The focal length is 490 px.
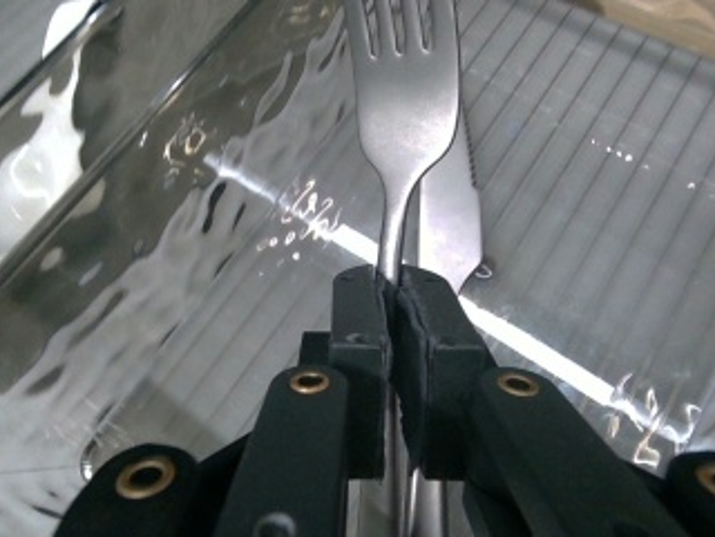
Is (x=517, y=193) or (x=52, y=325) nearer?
(x=52, y=325)

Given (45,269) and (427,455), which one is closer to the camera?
(427,455)

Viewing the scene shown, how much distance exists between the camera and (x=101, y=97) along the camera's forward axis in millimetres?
123

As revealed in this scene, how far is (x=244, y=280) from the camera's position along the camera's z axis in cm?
16.5

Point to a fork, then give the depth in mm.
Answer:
(405, 124), 110 mm

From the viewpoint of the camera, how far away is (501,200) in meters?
0.174

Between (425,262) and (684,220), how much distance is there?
3.51 inches

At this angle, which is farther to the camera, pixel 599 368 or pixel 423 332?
pixel 599 368

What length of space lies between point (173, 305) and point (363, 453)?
0.320 ft

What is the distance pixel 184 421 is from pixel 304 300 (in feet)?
0.178

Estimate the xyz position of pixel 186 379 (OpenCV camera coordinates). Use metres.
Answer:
(-0.056, 0.036, 0.156)

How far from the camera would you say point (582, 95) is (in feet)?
0.612

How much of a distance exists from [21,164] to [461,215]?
0.419ft

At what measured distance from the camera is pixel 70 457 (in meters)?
0.144

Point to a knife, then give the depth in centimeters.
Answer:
[450, 211], 16.7 centimeters

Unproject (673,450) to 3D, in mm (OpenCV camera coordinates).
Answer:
(91, 53, 143)

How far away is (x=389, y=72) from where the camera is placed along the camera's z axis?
111 millimetres

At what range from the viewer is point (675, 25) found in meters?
0.187

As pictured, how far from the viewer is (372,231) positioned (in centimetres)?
17.0
